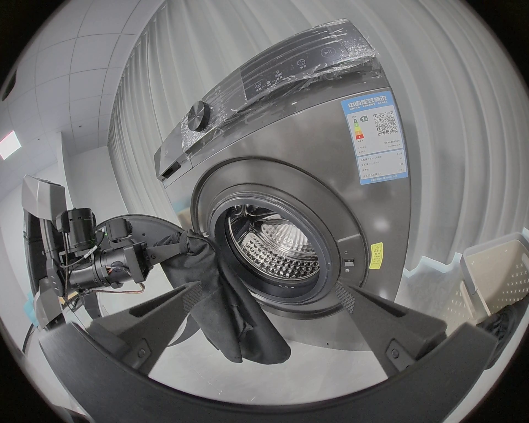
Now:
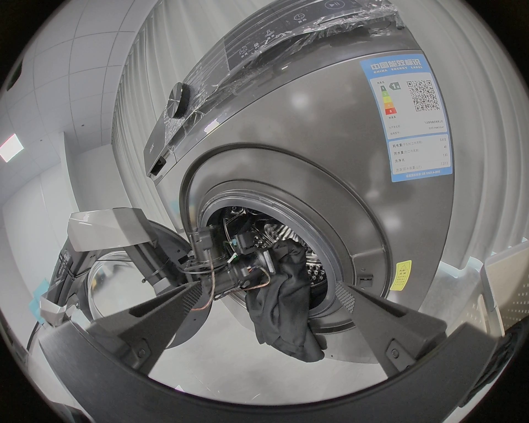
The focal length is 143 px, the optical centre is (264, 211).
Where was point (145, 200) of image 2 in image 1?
[140, 200]
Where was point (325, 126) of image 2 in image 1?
[314, 147]
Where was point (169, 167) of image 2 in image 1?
[183, 171]
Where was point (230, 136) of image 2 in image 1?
[244, 149]
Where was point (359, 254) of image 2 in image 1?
[342, 239]
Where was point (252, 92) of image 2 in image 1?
[263, 119]
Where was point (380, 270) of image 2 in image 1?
[359, 251]
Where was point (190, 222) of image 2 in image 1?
[198, 219]
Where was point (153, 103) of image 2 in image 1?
[154, 108]
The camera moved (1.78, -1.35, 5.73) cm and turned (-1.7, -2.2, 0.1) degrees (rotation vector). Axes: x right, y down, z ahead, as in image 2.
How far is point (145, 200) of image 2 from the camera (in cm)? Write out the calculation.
Match in image 1: (140, 200)
Lens distortion: too large to triangulate
Depth by eye ≈ 181.6 cm
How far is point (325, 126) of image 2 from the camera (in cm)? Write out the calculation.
Match in image 1: (314, 147)
Lens distortion: too large to triangulate
Depth by eye ≈ 11.2 cm
